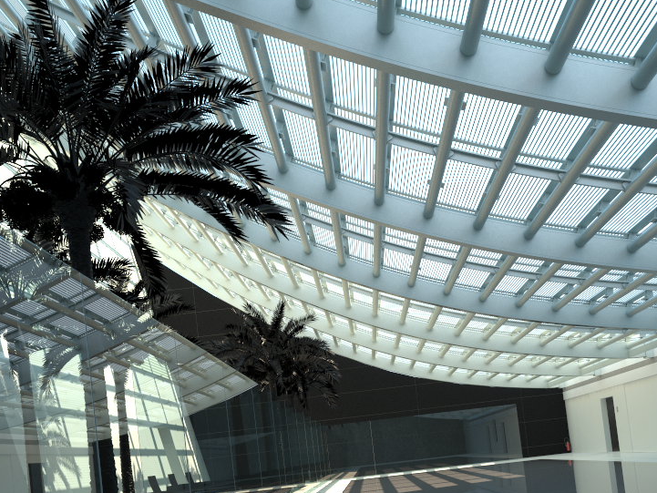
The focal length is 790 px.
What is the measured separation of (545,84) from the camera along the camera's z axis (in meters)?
9.31

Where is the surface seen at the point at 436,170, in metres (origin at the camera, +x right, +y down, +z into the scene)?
(1.69, -1.14, 12.94)

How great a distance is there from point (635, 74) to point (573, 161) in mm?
2648

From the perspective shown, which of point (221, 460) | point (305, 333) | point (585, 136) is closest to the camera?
point (221, 460)

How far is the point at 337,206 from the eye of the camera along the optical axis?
50.7ft

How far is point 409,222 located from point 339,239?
12.5ft

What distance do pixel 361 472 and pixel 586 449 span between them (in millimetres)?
10504

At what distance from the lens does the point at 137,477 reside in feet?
21.5

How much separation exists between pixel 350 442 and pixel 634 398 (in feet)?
45.6

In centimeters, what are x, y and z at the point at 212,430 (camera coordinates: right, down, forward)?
(-151, 236, 1012)

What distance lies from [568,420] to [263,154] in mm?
27729

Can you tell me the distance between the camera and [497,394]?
127ft

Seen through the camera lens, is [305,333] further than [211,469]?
Yes

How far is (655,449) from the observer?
87.3 ft

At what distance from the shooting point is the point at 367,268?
2136 centimetres

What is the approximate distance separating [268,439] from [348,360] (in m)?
24.1

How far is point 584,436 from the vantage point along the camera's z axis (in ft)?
116

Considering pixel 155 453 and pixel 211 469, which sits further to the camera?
pixel 211 469

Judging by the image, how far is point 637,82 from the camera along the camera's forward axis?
9.13 m

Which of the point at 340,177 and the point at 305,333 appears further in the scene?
the point at 305,333

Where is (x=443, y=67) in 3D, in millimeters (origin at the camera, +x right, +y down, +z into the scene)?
(1278, -1927, 9415)

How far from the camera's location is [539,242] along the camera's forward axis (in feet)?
49.5

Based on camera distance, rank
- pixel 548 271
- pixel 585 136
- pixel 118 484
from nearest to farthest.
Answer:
pixel 118 484 → pixel 585 136 → pixel 548 271
